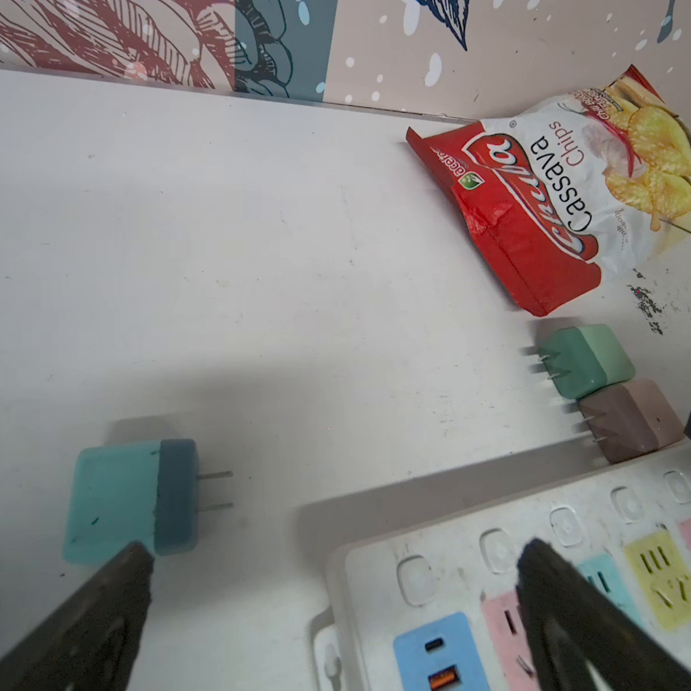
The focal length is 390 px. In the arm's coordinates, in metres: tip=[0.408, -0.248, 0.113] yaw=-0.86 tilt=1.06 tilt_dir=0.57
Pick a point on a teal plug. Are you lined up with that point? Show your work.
Teal plug: at (129, 500)
Spot straight below the gripper: (274, 582)
Error right in the picture ~ -0.063 m
Error up in the picture ~ 0.025 m
Picture right, in the arm's axes = (cos(yaw), sin(yaw)) = (cos(-0.86), sin(-0.86)) = (0.652, -0.758)
Picture up, in the arm's axes = (-sin(yaw), cos(yaw)) = (0.758, 0.652)
Move = error right * picture right + error up * picture up = -0.063 * (0.652, -0.758) + 0.025 * (0.758, 0.652) = (-0.022, 0.064) m
New position = tip + move = (0.408, -0.248) + (-0.022, 0.064) = (0.386, -0.184) m
Length of the move = sqrt((-0.022)**2 + 0.064**2) = 0.068 m
Lined up (within 0.02 m)? 0.068 >= 0.02, so no
